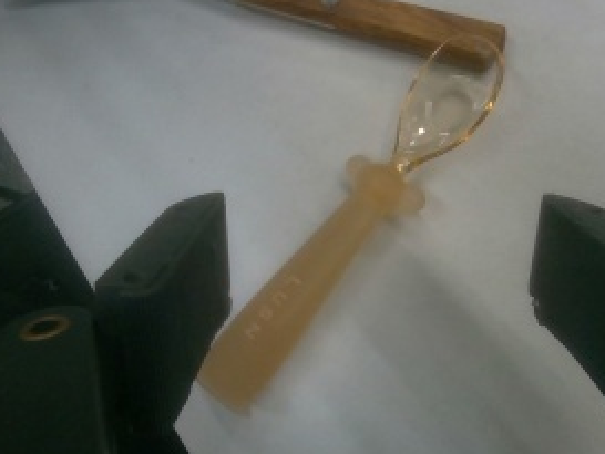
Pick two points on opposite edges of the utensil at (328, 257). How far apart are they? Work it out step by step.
Actual span ≈ 13.2 cm
Edges: (219, 400), (493, 43)
Apparent span = √((493 - 219)² + (400 - 43)²) = 450 px
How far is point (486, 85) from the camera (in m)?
0.161
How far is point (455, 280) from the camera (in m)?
0.139
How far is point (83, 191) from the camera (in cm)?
16.6
